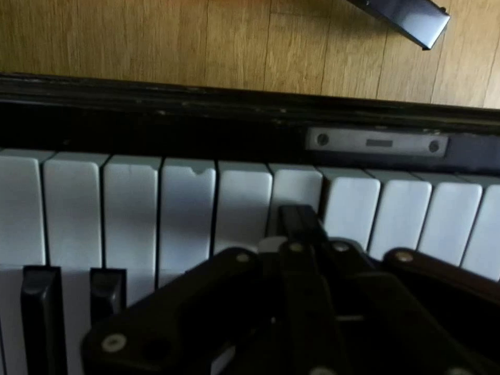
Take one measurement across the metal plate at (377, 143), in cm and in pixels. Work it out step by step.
Real span: about 6.9 cm
Edge pixels: (307, 138), (446, 147)
Span in pixels = sqrt((446 - 307)^2 + (147 - 138)^2) = 139 px
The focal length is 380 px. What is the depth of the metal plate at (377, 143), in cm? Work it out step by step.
Depth = focal length * real span / span in pixels = 380 * 6.9 / 139 = 18.9 cm
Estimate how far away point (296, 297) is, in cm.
9.4
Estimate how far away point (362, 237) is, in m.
0.173
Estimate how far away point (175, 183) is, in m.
0.158
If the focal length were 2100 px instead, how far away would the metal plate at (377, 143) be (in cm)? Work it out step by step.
Depth = focal length * real span / span in pixels = 2100 * 6.9 / 139 = 104.2 cm
